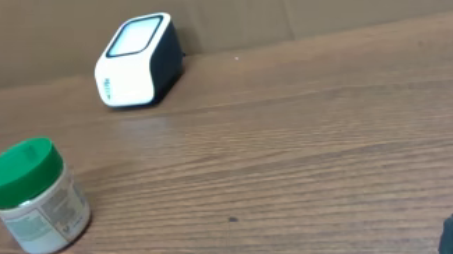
(1) How long is the jar, measured along its longest visible side? I need it in cm. No need to be exact. Leave out the unit.
Solution: 10
(2) what depth is the jar at
I need it in cm. No need to be exact. Leave out the unit.
Solution: 37
